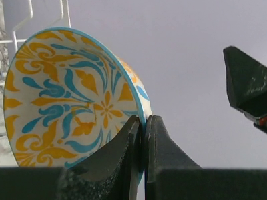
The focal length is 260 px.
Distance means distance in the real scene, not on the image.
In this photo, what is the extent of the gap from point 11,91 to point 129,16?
458 mm

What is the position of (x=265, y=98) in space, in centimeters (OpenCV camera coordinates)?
(16.3, -0.1, 31.0)

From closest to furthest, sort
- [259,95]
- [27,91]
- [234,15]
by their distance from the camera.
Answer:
[27,91]
[259,95]
[234,15]

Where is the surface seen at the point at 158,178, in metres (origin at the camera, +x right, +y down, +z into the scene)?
(0.003, 0.010, 0.035)

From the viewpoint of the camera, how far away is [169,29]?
608mm

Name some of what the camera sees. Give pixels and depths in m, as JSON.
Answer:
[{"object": "floral bowl", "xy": [69, 105], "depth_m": 0.214}]

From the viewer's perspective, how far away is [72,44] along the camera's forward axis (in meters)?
0.175

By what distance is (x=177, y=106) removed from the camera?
0.638 metres

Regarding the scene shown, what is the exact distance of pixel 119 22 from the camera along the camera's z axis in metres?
0.614

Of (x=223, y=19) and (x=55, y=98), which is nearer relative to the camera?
(x=55, y=98)

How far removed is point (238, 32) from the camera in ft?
1.945

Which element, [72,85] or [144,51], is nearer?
[72,85]

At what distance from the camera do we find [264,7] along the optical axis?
0.576 m

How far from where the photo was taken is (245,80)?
30.4 cm

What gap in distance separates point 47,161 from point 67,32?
100 millimetres

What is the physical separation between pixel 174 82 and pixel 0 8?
41.5 centimetres

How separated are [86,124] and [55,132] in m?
0.025

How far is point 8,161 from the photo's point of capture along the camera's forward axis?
1.915 ft
